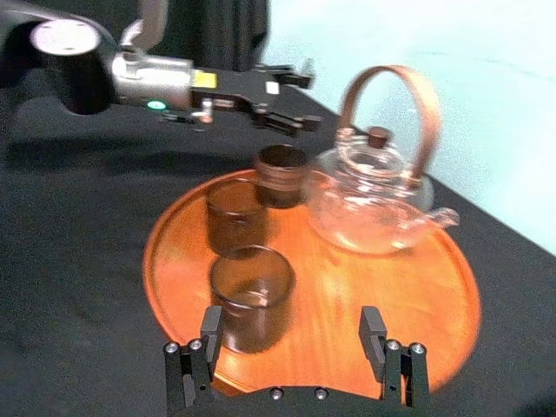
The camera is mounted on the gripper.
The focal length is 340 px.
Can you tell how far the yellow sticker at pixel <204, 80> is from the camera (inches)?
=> It's 15.5 inches away.
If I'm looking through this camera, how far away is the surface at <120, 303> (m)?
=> 0.306 meters, roughly.
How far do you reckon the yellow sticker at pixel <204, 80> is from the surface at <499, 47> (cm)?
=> It's about 37.2 centimeters.
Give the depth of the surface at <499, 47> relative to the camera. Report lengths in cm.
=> The depth is 43.0 centimeters.
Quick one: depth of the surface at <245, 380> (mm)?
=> 254 millimeters, roughly.
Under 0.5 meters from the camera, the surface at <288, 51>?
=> No.
